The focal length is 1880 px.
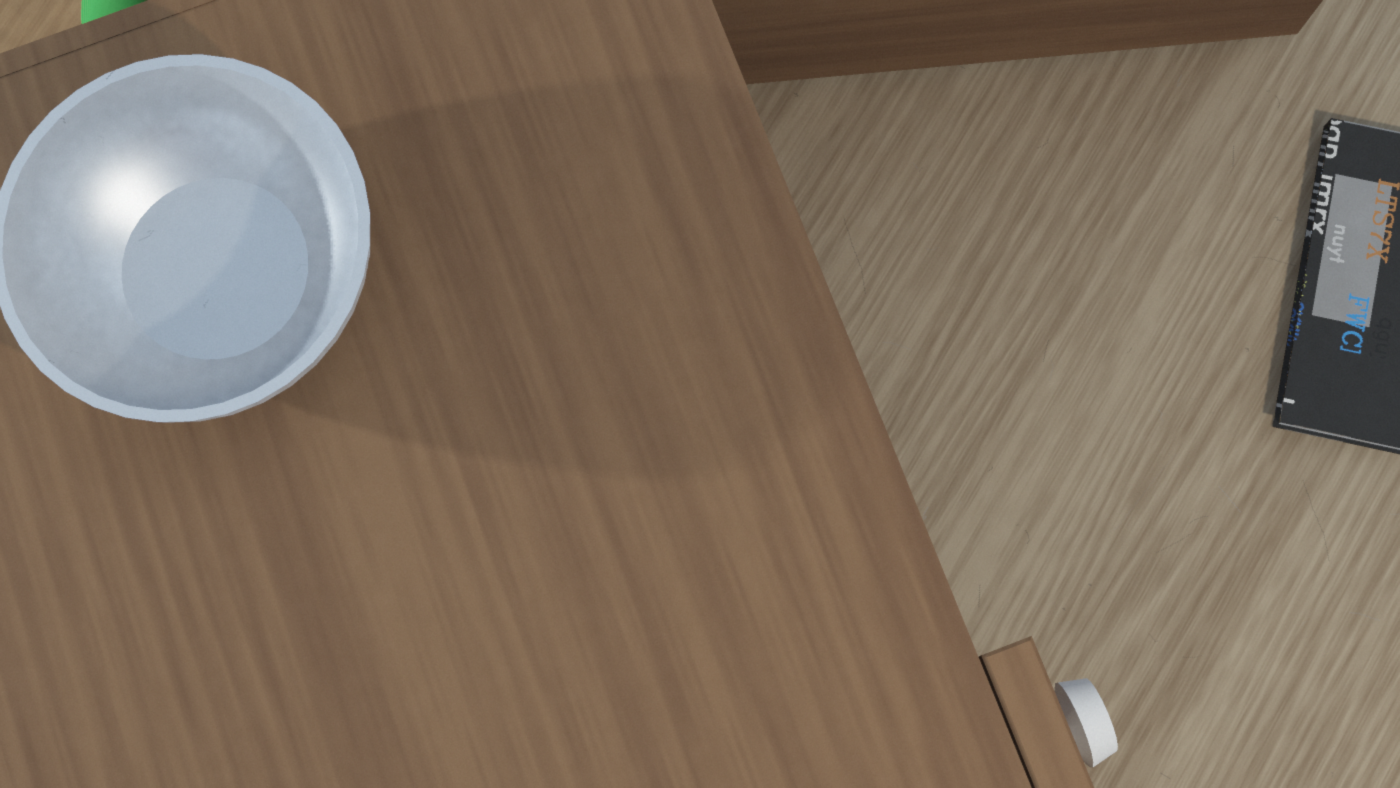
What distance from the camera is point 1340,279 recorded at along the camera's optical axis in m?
0.70

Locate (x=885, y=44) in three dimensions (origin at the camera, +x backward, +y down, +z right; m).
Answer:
(-0.702, -0.131, 0.069)

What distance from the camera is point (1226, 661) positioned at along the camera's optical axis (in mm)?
686

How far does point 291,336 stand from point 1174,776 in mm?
368

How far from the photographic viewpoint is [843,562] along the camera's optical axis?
0.49m

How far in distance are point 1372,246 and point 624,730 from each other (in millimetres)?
380

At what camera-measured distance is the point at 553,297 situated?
503mm

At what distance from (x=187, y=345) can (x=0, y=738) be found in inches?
4.40

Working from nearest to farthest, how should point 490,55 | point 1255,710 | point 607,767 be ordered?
1. point 607,767
2. point 490,55
3. point 1255,710

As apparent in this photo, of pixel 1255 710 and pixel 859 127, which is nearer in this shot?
pixel 1255 710

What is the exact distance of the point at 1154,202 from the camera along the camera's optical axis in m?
0.72

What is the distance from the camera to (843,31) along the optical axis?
2.250 ft

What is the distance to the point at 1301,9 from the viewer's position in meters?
0.70

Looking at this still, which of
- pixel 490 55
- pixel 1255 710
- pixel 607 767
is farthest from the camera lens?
pixel 1255 710

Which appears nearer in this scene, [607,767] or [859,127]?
[607,767]

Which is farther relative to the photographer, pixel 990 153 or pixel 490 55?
pixel 990 153

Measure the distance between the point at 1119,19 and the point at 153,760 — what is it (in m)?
0.43

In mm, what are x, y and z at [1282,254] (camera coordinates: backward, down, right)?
(-716, -53, 222)

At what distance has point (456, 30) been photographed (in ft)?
1.70

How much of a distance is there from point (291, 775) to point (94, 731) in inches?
2.07

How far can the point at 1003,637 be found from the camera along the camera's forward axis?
2.262 feet

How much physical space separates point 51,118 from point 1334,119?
18.61 inches

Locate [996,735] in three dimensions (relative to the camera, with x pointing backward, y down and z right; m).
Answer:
(-0.478, 0.087, 0.076)
